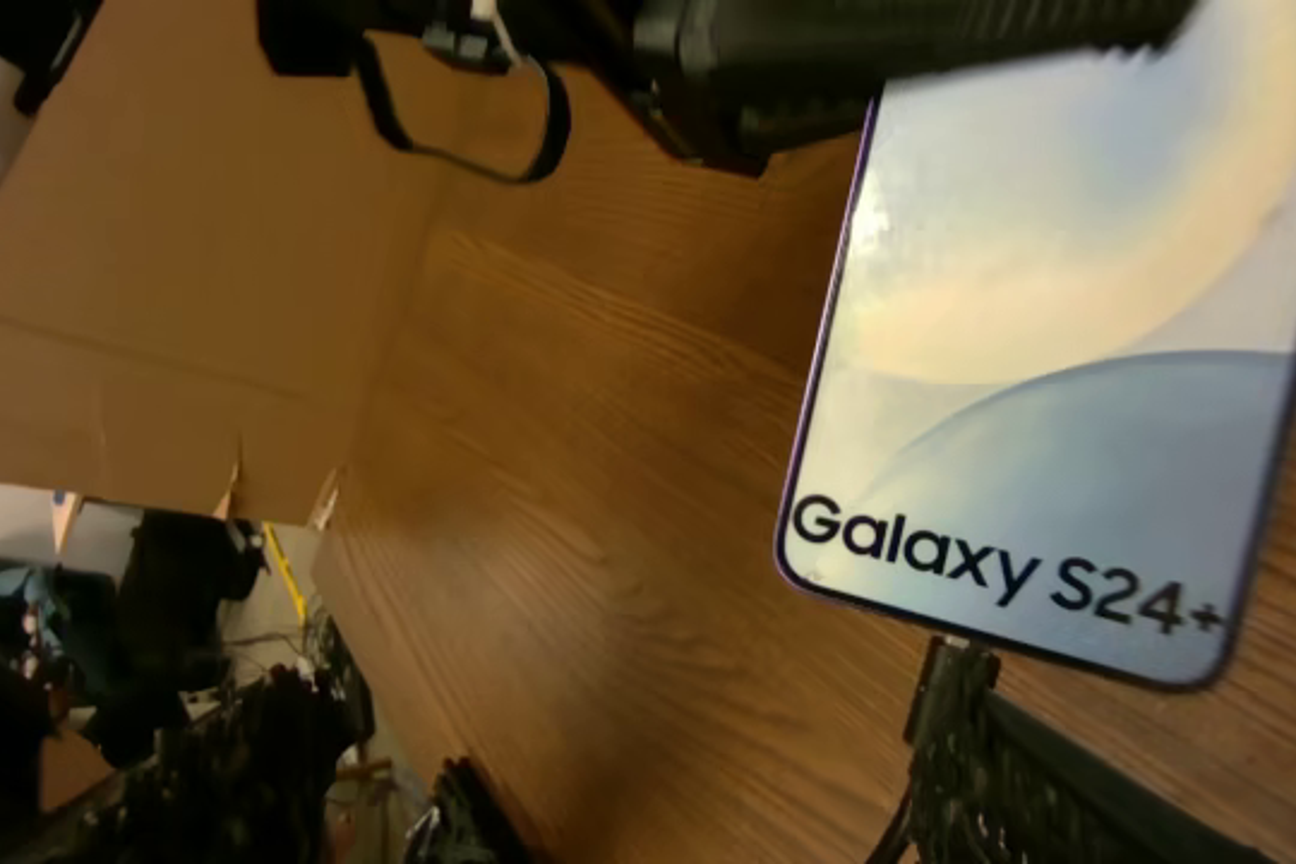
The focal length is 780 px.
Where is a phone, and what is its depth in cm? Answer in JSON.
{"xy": [1100, 193], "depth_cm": 12.7}
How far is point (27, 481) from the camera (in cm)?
71.3
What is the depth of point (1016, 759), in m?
0.07
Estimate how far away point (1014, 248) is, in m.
0.13
